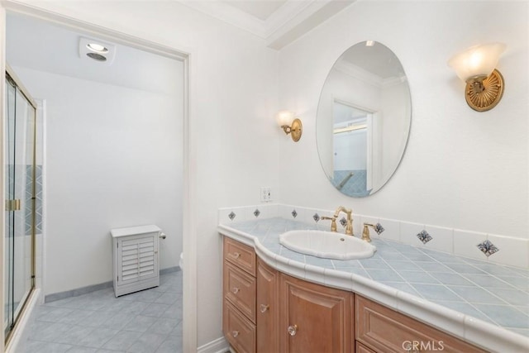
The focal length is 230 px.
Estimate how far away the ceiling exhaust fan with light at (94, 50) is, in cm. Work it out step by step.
Edges: (78, 46), (114, 55)
True size ≈ 32.3 cm
Apparent size = √((114 - 78)² + (55 - 46)²) = 37 px
Distance = focal length × true size / apparent size = 230 × 32.3 / 37 = 200.8 cm
